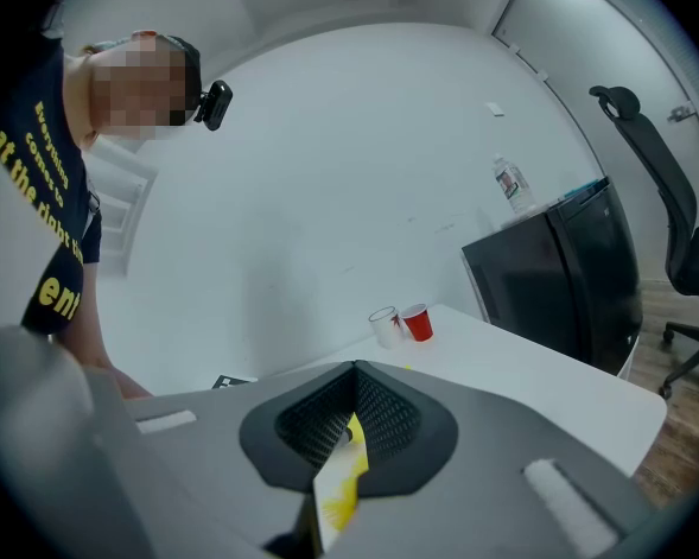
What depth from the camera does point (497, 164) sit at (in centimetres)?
35.5

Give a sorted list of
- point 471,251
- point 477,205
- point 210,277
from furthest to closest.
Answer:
point 210,277, point 477,205, point 471,251

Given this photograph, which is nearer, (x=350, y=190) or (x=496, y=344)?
(x=496, y=344)

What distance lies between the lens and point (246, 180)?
2.011 feet

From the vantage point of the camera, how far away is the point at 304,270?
614 mm

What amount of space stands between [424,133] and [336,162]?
1.259 ft

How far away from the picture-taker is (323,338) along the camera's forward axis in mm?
621

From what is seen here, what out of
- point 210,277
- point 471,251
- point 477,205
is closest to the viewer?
point 471,251

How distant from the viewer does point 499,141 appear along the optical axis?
53.1cm

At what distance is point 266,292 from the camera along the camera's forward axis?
624 millimetres

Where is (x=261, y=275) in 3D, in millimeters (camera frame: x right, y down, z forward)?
(-323, -12, 623)

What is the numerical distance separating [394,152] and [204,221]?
0.825 meters

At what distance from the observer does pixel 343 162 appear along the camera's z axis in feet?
1.935

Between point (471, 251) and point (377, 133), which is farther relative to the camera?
point (377, 133)

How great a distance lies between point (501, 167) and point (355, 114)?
1.954 feet

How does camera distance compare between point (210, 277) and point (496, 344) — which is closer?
point (496, 344)

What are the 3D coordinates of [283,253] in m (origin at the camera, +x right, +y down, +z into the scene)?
(-0.238, -0.092, 0.616)

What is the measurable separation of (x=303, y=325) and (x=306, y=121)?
0.826 meters

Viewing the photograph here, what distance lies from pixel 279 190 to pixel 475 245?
2.305ft

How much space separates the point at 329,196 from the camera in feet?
1.963

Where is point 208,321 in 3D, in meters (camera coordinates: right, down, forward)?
(-0.597, 0.178, 0.641)

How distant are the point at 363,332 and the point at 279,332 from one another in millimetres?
309

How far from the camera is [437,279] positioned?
589 mm
